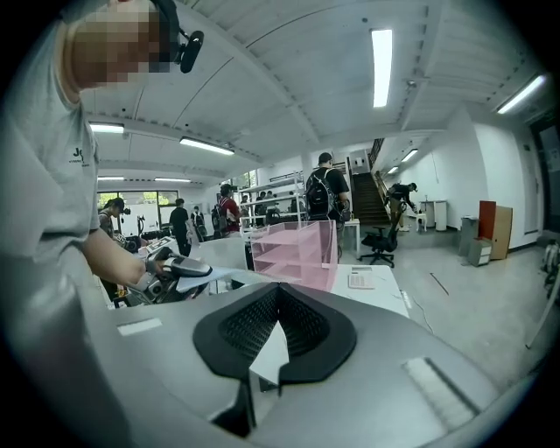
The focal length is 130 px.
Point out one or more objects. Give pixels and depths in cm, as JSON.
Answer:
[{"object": "black office chair", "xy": [381, 241], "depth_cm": 188.8}, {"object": "standing person", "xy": [326, 189], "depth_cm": 139.8}]

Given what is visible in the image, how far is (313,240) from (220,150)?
9.107 feet

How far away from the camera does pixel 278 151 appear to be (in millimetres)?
3662

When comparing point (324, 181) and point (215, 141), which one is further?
point (215, 141)

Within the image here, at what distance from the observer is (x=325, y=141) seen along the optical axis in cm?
298.9

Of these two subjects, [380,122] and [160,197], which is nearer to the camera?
[380,122]

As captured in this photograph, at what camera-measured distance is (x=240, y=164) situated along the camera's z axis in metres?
4.278

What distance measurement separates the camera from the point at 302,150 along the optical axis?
3.327 metres

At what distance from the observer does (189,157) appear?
3119 mm

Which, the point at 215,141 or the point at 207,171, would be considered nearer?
the point at 215,141

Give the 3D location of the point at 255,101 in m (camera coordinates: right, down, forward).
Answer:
(-0.413, -1.862, 1.693)

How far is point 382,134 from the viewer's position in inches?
89.88

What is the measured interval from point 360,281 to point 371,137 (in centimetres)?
336.3

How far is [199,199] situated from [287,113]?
5.337 meters

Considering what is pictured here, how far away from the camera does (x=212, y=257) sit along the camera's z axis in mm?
1177

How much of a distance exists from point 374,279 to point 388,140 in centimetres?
442.8

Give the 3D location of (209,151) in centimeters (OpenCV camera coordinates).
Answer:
(-194.0, -179.2, 308.6)

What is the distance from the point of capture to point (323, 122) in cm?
239.8
